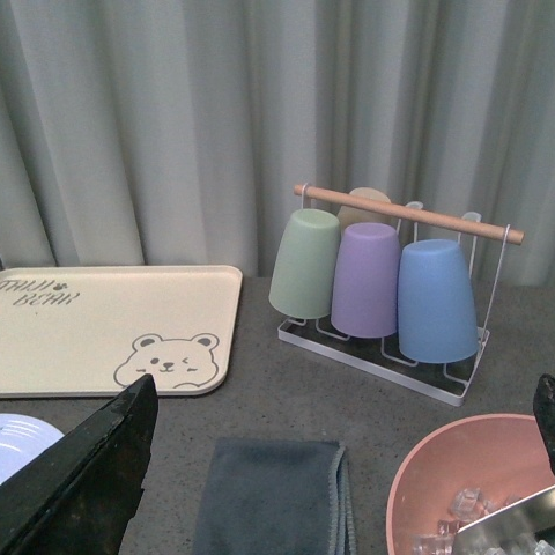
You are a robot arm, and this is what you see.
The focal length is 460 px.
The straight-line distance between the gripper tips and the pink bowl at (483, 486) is 30.9 centimetres.
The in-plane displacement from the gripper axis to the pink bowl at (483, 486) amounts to 13.2 centimetres to the right and 23.7 centimetres down.
